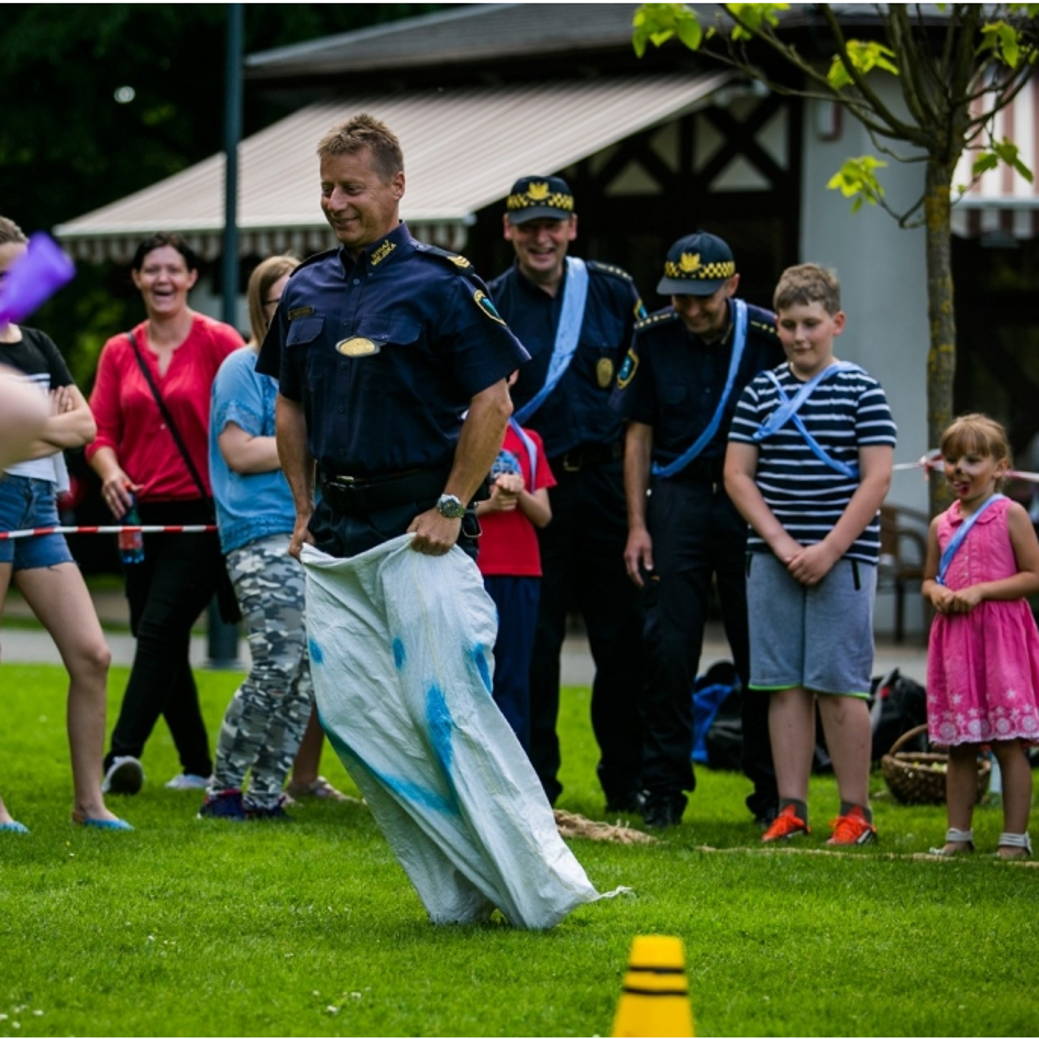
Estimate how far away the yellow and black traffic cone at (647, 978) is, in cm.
737.7
